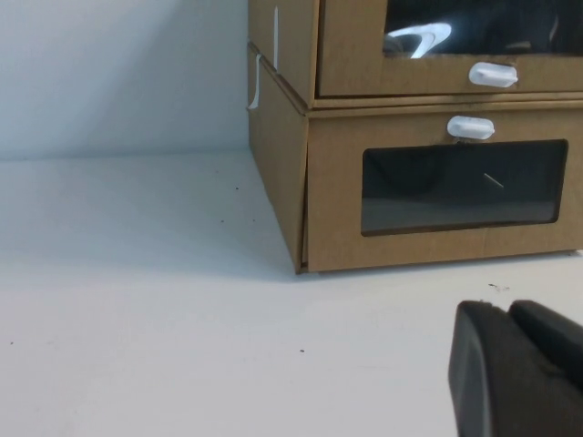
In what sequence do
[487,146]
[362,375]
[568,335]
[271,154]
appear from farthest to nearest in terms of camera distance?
[271,154]
[487,146]
[362,375]
[568,335]

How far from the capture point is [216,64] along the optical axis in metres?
0.686

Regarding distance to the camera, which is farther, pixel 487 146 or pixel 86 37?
pixel 86 37

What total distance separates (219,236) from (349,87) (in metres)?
0.203

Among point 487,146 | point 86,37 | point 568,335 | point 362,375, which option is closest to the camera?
point 568,335

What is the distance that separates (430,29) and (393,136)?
0.079 m

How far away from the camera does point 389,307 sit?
43.4 cm

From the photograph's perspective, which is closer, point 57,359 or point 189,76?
point 57,359

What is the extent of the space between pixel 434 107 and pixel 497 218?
125 millimetres

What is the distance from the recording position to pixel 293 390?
34.9 cm

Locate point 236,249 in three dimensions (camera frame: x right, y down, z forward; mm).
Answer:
(-45, 22, 508)

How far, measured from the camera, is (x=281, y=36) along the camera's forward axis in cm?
48.5

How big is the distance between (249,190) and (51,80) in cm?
27.4

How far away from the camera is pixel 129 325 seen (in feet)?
1.323

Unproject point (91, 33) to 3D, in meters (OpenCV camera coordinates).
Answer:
(-0.225, -0.224, 0.646)

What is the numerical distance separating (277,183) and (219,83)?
0.225m

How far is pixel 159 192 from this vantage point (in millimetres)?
618

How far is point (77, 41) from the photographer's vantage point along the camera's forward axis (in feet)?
2.125

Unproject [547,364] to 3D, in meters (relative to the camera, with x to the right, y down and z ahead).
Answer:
(0.042, 0.023, 0.090)

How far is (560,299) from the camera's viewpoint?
17.74 inches

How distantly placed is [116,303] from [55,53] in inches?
14.57

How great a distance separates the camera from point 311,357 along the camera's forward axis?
0.378m

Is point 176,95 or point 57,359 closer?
point 57,359
